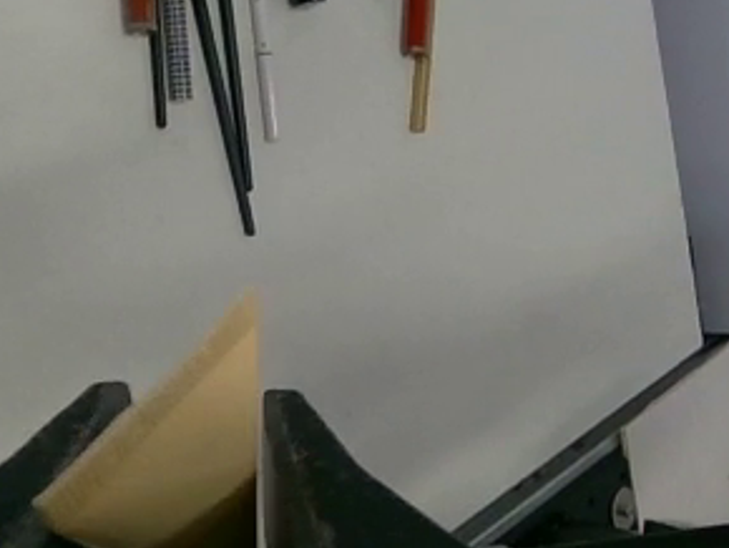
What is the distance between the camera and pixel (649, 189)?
28 inches
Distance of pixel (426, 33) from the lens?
21 inches
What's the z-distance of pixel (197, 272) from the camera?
17 inches
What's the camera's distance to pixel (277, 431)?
5 inches
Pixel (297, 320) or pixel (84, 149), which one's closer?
pixel (84, 149)
